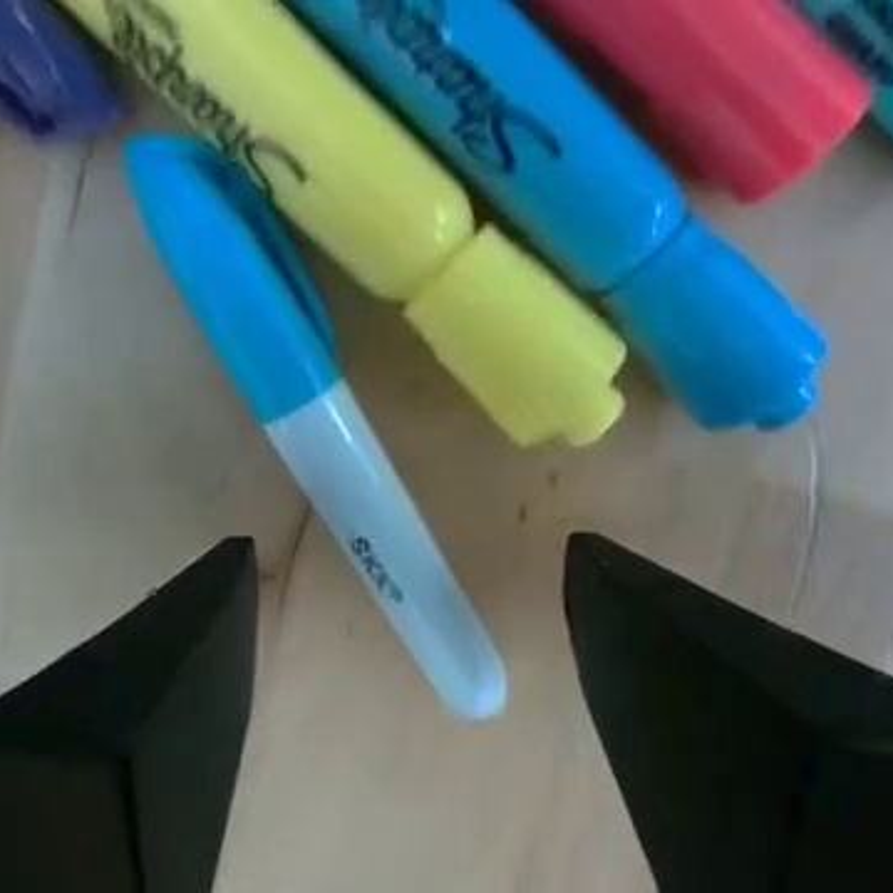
- How far away from the viewer does the purple cap at x=11, y=38 sit?
Options: 27.6 cm | 16.3 cm | 9.6 cm
- 9.6 cm
- How far should you strafe to line up with the purple cap at x=11, y=38?
Options: right 5.2 cm | left 5.2 cm
- left 5.2 cm
- How far must the arm move sideways so the gripper is aligned with the teal-capped marker at x=214, y=224?
Options: right 2.7 cm | left 2.7 cm
- left 2.7 cm
- what in-plane offset gets the end effector aligned with the yellow marker at x=224, y=53 in the wrist cam view
Options: left 2.5 cm and up 6.5 cm | right 2.5 cm and down 6.5 cm | left 2.5 cm and down 6.5 cm | right 2.5 cm and up 6.5 cm
- left 2.5 cm and up 6.5 cm
- wrist view, how much up or down to line the jaws with the purple cap at x=11, y=38?
Options: down 6.7 cm | up 6.7 cm
- up 6.7 cm
- How far forward along the gripper's axis does the yellow marker at x=224, y=53 sit relative to the gripper's fingertips, in cm?
- 0.5 cm.
- How far in front of the end effector tip, along its axis, is the teal-capped marker at x=214, y=224, in cm?
- 0.5 cm.
